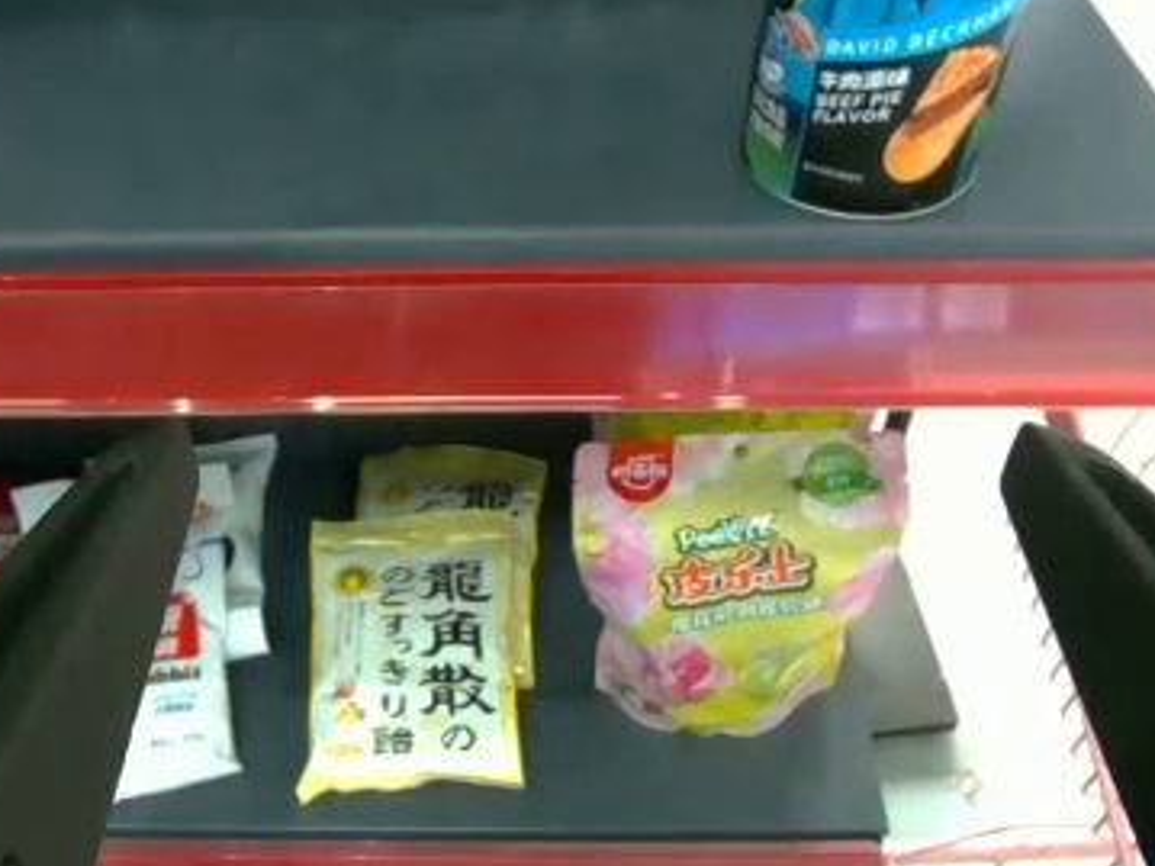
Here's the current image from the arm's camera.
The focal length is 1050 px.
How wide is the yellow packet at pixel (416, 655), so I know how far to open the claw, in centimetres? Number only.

13.1

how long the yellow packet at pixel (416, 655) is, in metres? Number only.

0.189

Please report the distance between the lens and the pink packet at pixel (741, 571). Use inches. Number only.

23.4

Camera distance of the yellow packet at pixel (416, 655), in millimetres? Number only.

706

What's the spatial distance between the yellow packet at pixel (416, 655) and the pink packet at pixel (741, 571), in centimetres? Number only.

23.5

